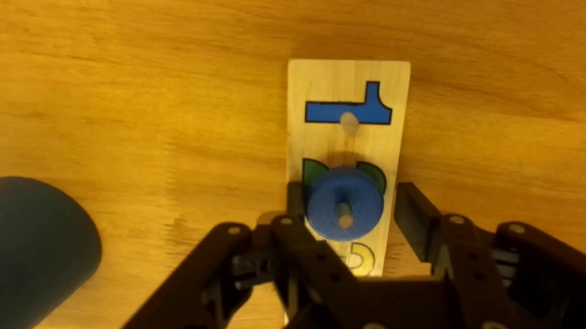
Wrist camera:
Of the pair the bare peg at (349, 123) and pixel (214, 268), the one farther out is the bare peg at (349, 123).
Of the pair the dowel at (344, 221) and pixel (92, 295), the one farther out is pixel (92, 295).
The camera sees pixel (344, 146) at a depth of 16.2 centimetres.
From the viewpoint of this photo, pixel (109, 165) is 18.0 centimetres away.
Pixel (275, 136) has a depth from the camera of 17.2 centimetres.
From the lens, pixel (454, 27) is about 15.2 centimetres away.
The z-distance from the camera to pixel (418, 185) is 17.9 centimetres.
